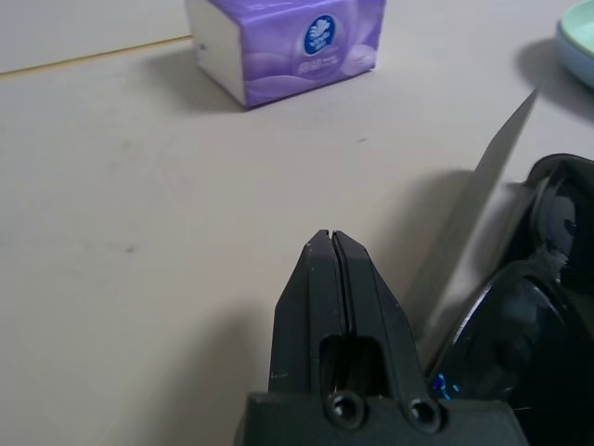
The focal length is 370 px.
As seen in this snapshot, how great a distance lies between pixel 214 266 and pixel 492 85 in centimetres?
26.0

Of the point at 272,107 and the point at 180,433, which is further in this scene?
the point at 272,107

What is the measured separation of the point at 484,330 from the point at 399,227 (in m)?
0.09

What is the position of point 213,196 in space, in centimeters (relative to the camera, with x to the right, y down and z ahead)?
(-4.7, -1.6, 20.4)

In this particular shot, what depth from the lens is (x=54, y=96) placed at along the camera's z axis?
274 mm

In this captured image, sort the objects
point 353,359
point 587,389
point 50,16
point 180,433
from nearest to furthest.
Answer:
point 353,359 < point 587,389 < point 180,433 < point 50,16

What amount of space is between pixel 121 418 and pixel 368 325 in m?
0.10

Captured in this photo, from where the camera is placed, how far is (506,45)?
0.34 metres

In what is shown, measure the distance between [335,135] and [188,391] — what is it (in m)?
0.17

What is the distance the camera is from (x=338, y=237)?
0.12 m

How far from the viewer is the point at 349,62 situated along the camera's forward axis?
278 millimetres

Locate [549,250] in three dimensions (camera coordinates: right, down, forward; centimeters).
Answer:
(9.6, 1.0, 13.8)

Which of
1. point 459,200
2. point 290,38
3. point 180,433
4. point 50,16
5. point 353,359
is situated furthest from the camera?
point 50,16

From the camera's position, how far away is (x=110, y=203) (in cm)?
20.1

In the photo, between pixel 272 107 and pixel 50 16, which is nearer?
pixel 272 107

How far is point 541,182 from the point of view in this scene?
16.1 cm

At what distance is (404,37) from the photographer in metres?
0.34

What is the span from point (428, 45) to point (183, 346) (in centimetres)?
33.1

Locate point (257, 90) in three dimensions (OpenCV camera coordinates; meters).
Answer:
(-0.027, -0.091, 0.248)

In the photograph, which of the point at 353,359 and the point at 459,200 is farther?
the point at 459,200

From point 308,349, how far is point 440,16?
42.0cm

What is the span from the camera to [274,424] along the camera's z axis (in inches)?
2.26

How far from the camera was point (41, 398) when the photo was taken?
0.13 m
